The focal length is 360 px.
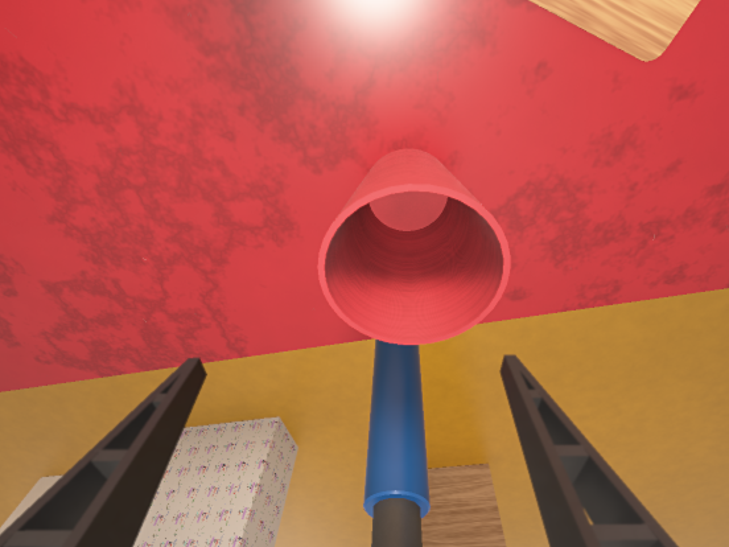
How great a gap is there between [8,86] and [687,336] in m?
1.776

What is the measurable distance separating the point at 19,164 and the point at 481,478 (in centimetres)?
201.1

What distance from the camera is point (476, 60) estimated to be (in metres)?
0.205

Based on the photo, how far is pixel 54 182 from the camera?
0.896 feet

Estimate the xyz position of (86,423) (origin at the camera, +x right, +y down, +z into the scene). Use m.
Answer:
(-1.332, 0.721, 1.816)

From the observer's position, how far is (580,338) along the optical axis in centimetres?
129.3

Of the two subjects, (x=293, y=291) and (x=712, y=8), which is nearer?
(x=712, y=8)

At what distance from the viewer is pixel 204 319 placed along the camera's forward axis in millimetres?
338

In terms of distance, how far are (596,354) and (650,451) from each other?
0.799m

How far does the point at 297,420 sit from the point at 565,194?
1.691 metres

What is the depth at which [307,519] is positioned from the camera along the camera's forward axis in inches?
89.37

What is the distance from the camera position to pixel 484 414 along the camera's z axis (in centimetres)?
157.8

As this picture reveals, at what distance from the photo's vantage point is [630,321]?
4.040 ft

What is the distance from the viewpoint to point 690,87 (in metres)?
0.202

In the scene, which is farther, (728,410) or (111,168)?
(728,410)

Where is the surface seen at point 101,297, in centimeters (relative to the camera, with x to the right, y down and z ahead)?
(-23.2, 2.1, 33.2)

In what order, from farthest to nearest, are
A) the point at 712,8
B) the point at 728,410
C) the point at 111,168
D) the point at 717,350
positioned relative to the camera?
the point at 728,410
the point at 717,350
the point at 111,168
the point at 712,8
